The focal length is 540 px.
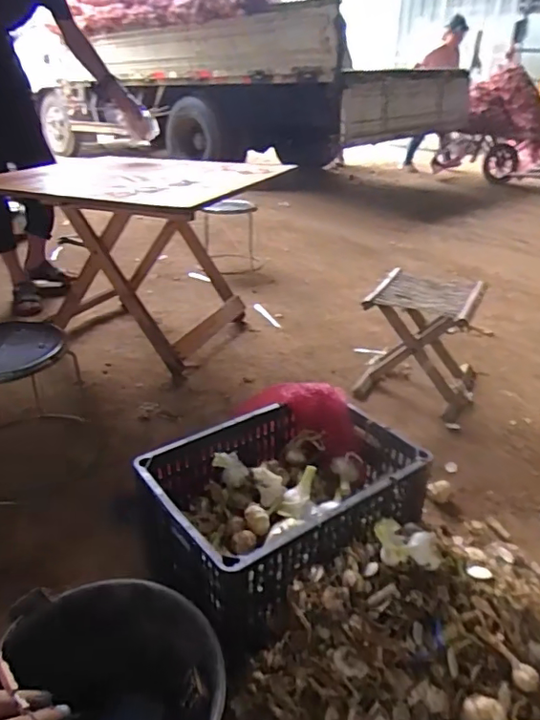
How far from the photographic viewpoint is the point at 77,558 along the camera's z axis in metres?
1.02

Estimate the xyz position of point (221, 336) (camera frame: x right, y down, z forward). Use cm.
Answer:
(-17.4, -8.4, 188.7)

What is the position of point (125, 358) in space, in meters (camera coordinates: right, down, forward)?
(-0.473, -0.006, 1.737)

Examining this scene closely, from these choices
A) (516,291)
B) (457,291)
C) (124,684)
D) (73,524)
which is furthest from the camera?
(516,291)

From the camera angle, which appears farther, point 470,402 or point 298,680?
point 470,402

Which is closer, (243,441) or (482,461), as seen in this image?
(243,441)

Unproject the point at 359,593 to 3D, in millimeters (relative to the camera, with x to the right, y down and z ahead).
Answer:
(131, 344, 815)

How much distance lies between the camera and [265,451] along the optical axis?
1099 millimetres

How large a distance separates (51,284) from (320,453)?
164.5 centimetres

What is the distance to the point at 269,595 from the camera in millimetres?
832

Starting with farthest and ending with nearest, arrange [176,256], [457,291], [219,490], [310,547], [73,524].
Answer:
1. [176,256]
2. [457,291]
3. [73,524]
4. [219,490]
5. [310,547]

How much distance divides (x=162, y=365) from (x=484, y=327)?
3.884ft

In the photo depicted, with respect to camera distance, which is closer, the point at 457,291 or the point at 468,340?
the point at 457,291

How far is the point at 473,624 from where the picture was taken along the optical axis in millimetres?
839

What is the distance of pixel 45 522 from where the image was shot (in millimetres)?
1077

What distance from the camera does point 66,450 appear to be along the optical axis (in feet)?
4.36

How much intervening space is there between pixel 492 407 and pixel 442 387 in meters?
0.15

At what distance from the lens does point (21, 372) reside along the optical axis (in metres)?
1.06

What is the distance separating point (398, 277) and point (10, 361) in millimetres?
1075

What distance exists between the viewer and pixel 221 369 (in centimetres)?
172.7

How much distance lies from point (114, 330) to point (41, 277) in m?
0.62

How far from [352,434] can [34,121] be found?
1.85 meters

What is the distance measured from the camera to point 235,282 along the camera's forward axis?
2.45 meters
